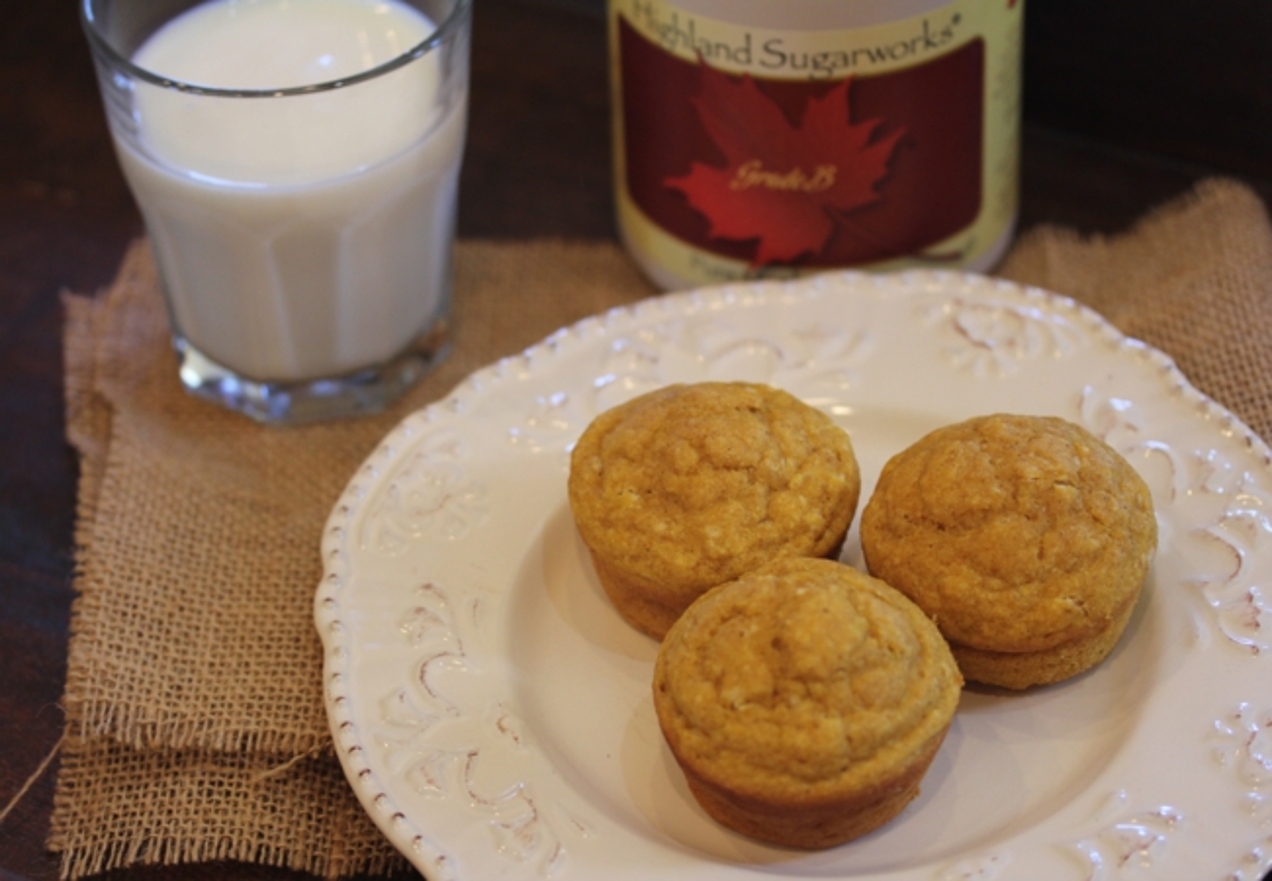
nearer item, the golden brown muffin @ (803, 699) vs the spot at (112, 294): The golden brown muffin @ (803, 699).
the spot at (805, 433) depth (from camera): 53 cm.
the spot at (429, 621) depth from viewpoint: 53 cm.
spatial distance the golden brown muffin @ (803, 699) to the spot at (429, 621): 11 cm.
